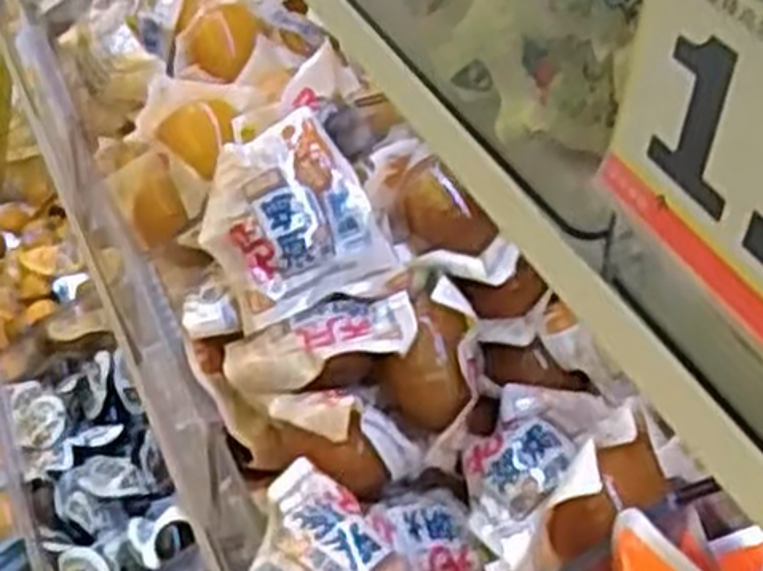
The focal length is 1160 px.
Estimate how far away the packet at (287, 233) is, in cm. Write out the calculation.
Endpoints: (276, 122), (364, 291)
Real size ≈ 7.2 cm
Size in pixels = sqrt((364 - 276)^2 + (291 - 122)^2) = 191 px
Depth = focal length * real size / size in pixels = 1160 * 7.2 / 191 = 43.7 cm
